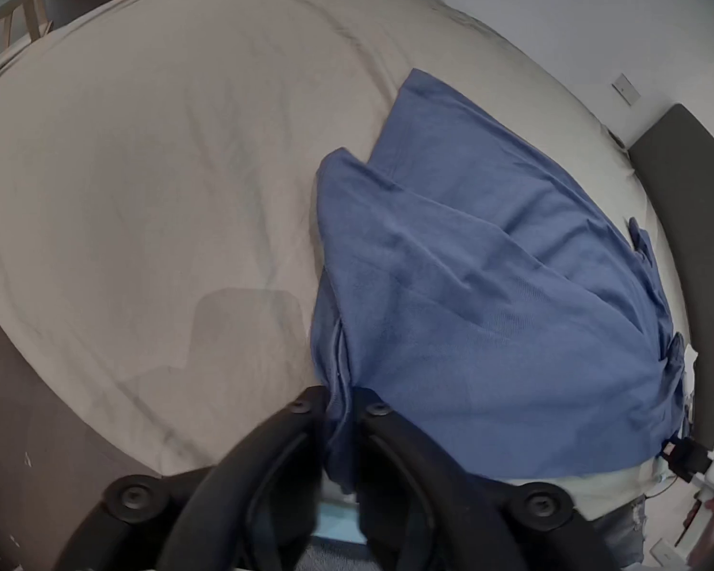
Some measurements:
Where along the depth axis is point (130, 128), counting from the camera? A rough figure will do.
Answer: 13 centimeters
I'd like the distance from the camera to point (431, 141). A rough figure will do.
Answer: 20 centimeters
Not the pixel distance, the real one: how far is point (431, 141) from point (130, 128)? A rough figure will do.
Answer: 24 centimeters
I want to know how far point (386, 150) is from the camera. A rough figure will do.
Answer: 18 centimeters
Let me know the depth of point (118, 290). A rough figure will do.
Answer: 10 centimeters
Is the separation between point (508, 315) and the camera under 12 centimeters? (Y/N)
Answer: N
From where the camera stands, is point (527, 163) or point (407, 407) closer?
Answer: Point (407, 407)
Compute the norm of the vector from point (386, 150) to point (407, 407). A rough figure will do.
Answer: 17 centimeters
